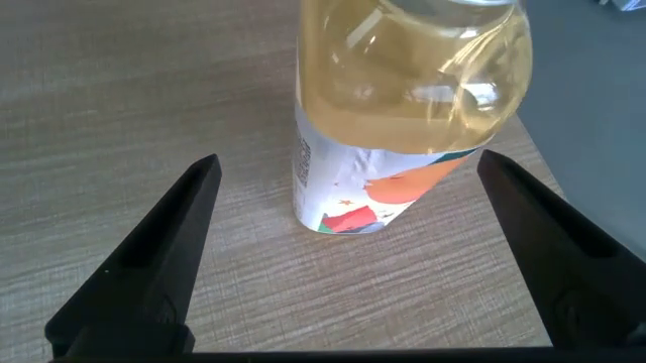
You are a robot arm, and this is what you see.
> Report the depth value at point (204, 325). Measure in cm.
18.5 centimeters
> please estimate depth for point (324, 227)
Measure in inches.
7.3 inches
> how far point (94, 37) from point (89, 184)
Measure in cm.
13.1 centimeters
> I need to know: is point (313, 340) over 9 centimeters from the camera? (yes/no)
yes
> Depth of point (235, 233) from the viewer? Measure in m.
0.210 meters
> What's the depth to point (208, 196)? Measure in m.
0.110 meters
